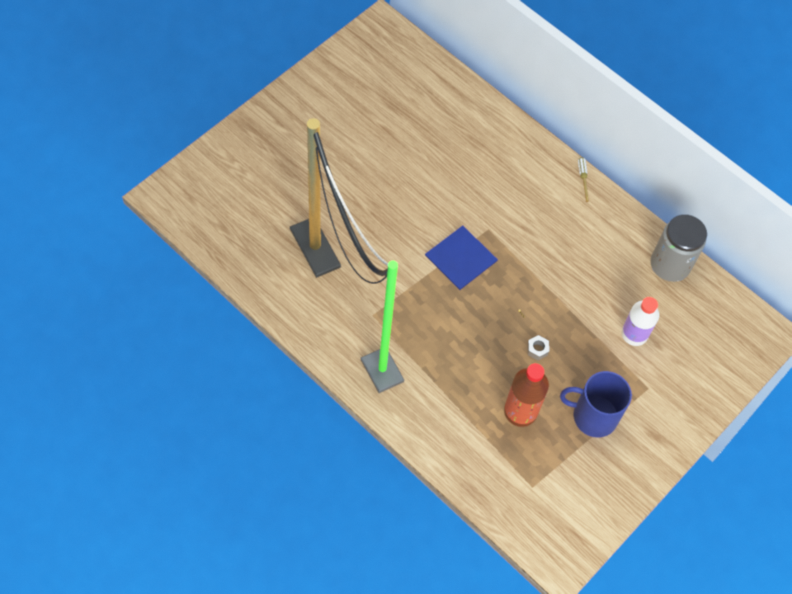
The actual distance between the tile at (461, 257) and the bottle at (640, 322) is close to 1.3 feet.
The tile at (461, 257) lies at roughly 8.1 feet from the camera.
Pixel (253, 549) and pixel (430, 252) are 3.2 feet apart.
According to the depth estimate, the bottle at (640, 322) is 7.6 feet from the camera.
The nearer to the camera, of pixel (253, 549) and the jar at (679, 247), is the jar at (679, 247).
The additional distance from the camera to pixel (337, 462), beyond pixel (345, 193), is 1.9 feet.
